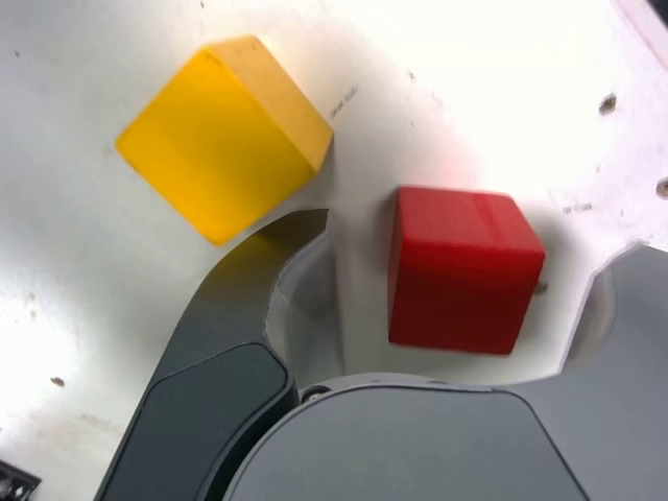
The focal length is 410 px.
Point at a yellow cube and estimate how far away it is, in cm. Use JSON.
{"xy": [225, 136], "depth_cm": 10.3}
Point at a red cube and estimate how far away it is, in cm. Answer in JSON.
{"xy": [459, 267], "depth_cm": 10.9}
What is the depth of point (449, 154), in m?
0.139
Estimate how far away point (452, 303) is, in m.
0.115
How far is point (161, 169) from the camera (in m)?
0.109
